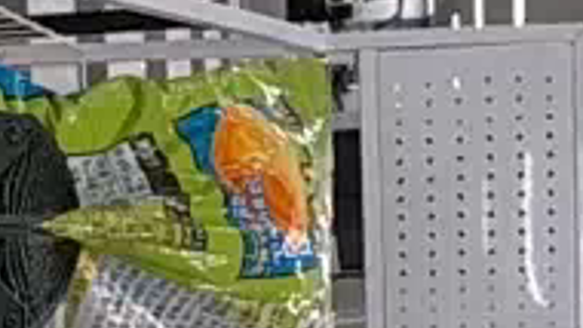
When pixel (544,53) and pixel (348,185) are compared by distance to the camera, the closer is pixel (544,53).
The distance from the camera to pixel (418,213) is 584 millimetres.
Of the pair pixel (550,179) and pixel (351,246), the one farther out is pixel (351,246).
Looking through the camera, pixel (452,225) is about 581 millimetres away.
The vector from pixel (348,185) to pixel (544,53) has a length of 936 millimetres.
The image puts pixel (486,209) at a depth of 579 millimetres.
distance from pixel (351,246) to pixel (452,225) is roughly 980 millimetres
